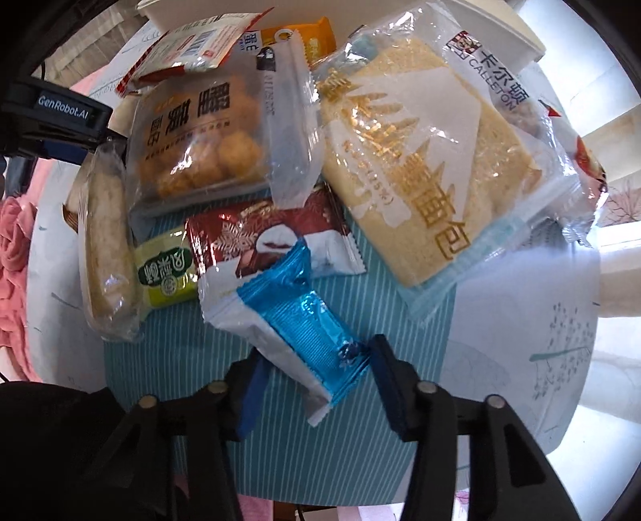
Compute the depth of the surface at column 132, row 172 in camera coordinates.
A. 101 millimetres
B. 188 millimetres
A. 101 millimetres
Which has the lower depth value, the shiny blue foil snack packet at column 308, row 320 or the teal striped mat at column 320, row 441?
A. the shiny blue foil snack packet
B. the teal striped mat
A. the shiny blue foil snack packet
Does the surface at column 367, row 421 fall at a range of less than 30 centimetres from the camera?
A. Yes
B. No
A. Yes
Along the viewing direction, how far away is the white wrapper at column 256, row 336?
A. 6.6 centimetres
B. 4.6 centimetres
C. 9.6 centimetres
C. 9.6 centimetres
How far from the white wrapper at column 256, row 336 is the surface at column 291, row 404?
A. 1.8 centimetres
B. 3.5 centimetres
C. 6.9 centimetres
C. 6.9 centimetres
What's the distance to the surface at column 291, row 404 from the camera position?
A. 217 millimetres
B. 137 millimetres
B. 137 millimetres
